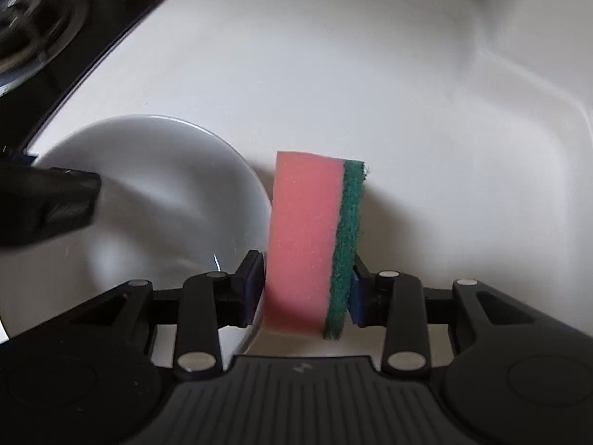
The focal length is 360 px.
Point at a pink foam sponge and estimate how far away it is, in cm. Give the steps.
Location: (317, 192)
Opposite edges: (269, 240), (355, 250)
Size in the image = √((355 − 269)² + (250 − 240)²) = 87 px
Actual size ≈ 2.7 cm
Distance from the camera = focal length × actual size / size in the image = 360 × 2.7 / 87 = 11.2 cm
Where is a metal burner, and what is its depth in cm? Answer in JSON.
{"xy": [21, 31], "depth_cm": 27.2}
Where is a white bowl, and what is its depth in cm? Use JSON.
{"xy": [184, 207], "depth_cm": 22.4}
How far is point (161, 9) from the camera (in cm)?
36.0
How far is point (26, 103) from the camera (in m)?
0.265
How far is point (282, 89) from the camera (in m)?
0.314
